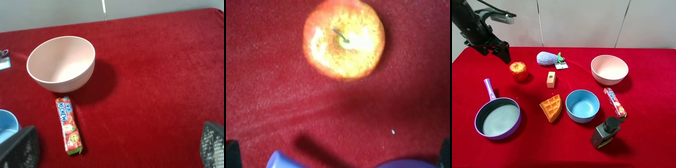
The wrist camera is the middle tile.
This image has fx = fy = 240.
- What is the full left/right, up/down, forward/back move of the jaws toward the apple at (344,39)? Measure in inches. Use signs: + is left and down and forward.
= (-0.2, -1.6, 3.8)
